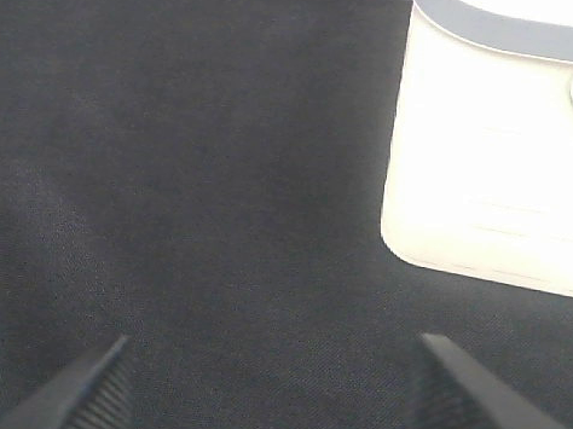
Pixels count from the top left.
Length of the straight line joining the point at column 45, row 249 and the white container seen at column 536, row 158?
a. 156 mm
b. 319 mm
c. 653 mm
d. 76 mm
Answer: b.
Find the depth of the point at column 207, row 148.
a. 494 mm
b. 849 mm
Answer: a.
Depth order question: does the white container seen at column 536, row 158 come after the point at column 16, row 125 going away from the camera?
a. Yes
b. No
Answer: b.
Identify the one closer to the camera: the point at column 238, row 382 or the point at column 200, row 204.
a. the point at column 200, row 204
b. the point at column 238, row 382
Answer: b.
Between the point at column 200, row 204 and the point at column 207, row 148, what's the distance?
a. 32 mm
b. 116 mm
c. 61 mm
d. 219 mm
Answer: c.
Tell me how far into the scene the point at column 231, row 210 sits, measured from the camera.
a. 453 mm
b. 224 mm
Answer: a.
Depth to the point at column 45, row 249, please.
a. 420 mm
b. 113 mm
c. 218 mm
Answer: a.
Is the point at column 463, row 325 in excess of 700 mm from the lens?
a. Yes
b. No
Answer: b.
